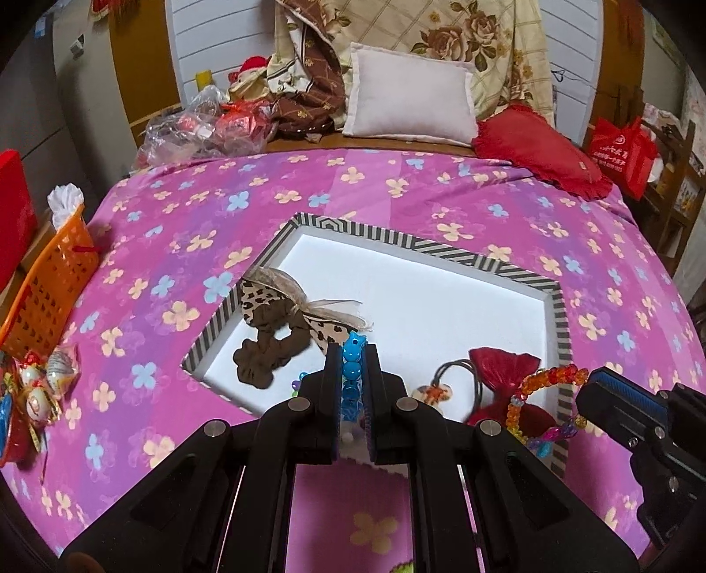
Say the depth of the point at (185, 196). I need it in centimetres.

The depth is 45.7 centimetres.

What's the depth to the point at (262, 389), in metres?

Roughly 0.219 metres from the viewpoint.

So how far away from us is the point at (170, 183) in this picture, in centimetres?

50.5 centimetres.

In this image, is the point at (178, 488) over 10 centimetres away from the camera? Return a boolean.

False

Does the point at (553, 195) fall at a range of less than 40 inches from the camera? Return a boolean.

True

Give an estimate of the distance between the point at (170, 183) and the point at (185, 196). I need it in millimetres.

~120 millimetres

